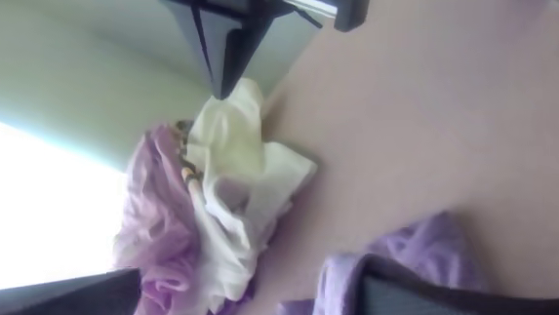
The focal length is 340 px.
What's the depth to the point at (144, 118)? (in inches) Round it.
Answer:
About 47 inches from the camera.
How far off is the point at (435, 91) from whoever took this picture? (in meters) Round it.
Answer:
Roughly 0.26 meters.
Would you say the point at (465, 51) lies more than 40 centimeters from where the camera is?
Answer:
No.
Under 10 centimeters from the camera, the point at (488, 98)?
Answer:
No.
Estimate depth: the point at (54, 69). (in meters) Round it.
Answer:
Roughly 1.06 meters from the viewpoint.
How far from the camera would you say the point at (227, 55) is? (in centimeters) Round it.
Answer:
The camera is 19 centimeters from the point at (227, 55).
